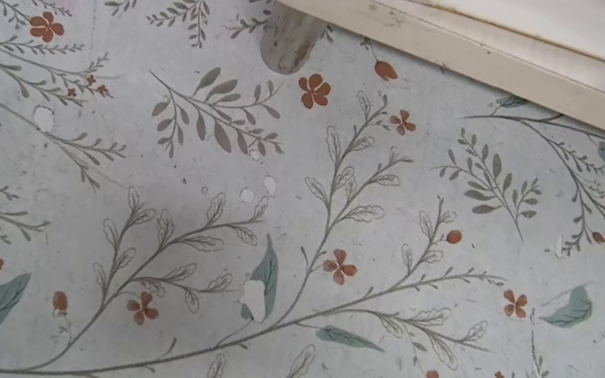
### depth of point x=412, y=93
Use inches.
9.4 inches

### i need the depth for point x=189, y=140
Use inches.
7.7 inches

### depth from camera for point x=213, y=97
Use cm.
20.6 centimetres

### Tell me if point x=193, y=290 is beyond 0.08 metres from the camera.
yes

